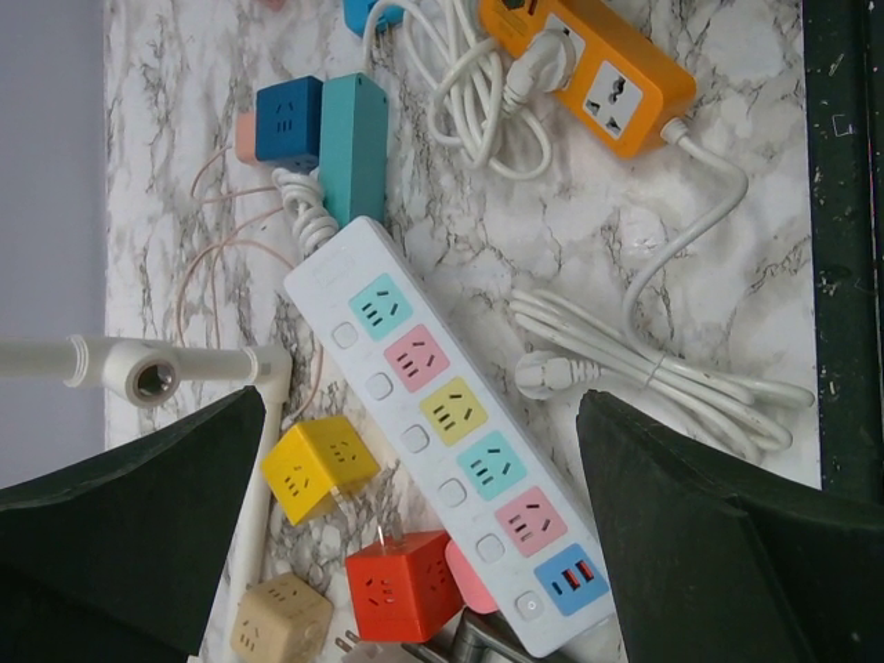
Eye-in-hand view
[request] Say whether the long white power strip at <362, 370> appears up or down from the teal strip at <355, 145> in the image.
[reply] Down.
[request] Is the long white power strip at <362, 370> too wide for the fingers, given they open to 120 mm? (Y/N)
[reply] N.
